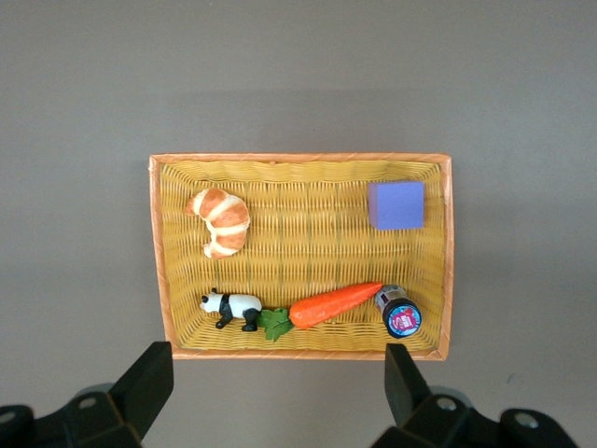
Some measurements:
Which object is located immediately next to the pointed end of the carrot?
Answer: The small jar.
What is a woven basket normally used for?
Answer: It is normally used for holding, storing or carrying items.
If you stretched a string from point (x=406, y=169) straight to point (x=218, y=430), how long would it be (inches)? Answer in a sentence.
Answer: It's about 20.0 inches.
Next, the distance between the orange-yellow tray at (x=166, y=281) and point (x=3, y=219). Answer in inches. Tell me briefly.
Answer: About 11.2 inches, straight-line.
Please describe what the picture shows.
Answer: The picture shows a rectangular yellow woven basket on a grey surface, holding a toy croissant, a blue-purple block, a black-and-white toy animal, a toy carrot and a small dark-lidded jar, with black gripper fingers at the bottom edge.
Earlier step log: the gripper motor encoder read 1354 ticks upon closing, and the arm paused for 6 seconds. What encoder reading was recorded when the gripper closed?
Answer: The encoder reading was 1354 ticks.
